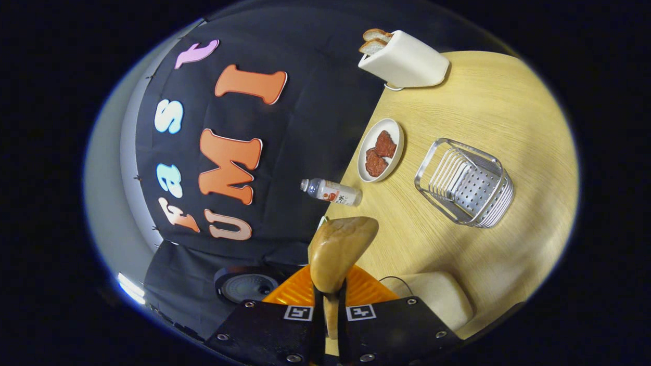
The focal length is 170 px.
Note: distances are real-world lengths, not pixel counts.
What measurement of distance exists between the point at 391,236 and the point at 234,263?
1075 millimetres

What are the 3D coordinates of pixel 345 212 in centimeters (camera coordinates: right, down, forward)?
(7.5, 12.4, 60.8)

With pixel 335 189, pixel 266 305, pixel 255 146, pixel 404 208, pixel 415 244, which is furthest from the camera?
pixel 255 146

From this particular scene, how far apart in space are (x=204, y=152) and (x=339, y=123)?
2.045ft

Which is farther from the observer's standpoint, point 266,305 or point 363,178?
point 363,178

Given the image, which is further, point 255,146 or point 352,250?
point 255,146

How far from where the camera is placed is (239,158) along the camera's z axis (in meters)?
0.660

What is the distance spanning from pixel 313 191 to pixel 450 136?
386 millimetres

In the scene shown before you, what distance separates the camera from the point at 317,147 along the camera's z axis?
0.682 metres

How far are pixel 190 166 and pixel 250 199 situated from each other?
0.385 meters

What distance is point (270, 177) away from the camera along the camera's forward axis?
729 mm

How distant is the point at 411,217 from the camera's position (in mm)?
297

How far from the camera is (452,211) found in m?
0.205

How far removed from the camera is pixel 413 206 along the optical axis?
30.2 cm

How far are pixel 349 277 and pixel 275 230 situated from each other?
34.13 inches

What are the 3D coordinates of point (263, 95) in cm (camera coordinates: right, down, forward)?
(-24.5, -38.8, 54.0)

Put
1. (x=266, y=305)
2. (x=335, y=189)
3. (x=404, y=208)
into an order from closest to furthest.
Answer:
(x=266, y=305), (x=404, y=208), (x=335, y=189)

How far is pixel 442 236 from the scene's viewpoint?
210 millimetres

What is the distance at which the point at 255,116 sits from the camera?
0.580 metres

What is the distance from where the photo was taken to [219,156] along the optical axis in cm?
63.8

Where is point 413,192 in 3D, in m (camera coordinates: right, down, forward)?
(0.183, 0.022, 0.312)

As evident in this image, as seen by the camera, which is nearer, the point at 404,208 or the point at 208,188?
the point at 404,208

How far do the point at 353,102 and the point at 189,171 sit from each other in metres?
0.856
